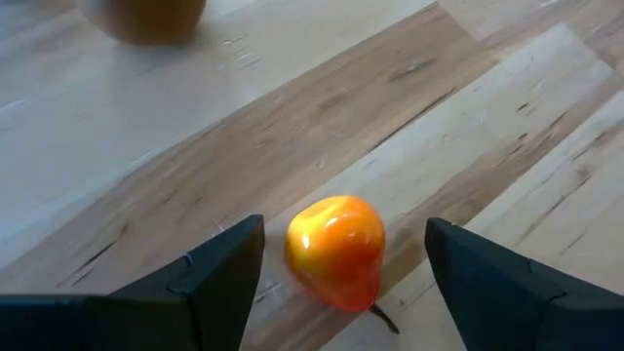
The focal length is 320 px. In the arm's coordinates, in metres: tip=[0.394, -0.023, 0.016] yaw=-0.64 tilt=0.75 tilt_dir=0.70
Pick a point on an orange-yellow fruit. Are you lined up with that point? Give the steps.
Orange-yellow fruit: at (336, 234)
Going straight down, the gripper lands at: (343, 233)
Offset right in the image ~ -0.007 m
Offset up in the image ~ -0.004 m
Image right, in the arm's axes = (cos(yaw), sin(yaw)) = (cos(-0.64), sin(-0.64)) = (0.802, -0.597)
Image up, in the arm's axes = (-sin(yaw), cos(yaw)) = (0.597, 0.802)
Move = offset right * image right + offset up * image up = -0.007 * (0.802, -0.597) + (-0.004) * (0.597, 0.802) = (-0.008, 0.001) m
Goal = tip + move = (0.394, -0.023) + (-0.008, 0.001) = (0.386, -0.022) m
Distance to move = sqrt((-0.008)**2 + 0.001**2) = 0.008 m
Lined up (within 0.02 m)? 0.008 < 0.02, so yes
